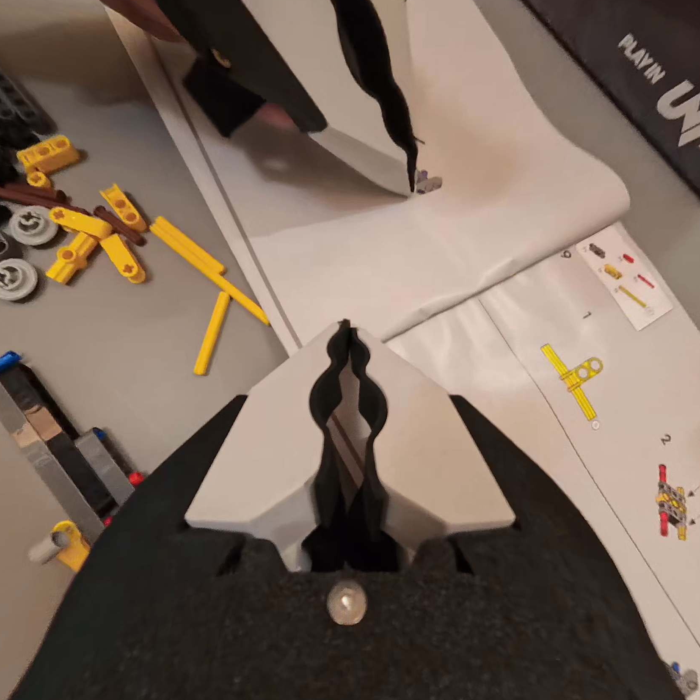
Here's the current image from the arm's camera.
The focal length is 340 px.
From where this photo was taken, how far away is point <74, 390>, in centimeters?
Approx. 14.6 cm.

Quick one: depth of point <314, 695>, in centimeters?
Approx. 3.9 cm.

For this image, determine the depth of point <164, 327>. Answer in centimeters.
Approx. 15.6 cm.

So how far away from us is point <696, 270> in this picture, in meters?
Approx. 0.190 m.

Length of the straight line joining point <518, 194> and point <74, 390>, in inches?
Approx. 8.7 in.

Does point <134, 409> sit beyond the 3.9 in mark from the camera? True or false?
True.

